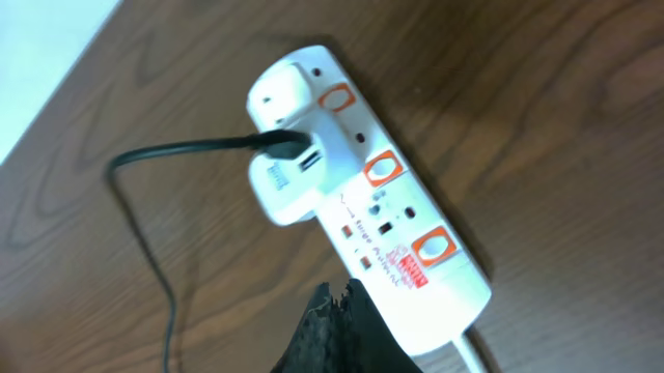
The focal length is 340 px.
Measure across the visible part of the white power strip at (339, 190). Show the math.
Actual size ~ 20.1 cm
Opposite edges: (260, 77), (445, 343)
Size in pixels = sqrt((445 - 260)**2 + (343 - 77)**2) = 324 px
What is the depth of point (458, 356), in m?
0.199
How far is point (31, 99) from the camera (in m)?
0.400
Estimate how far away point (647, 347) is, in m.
0.164
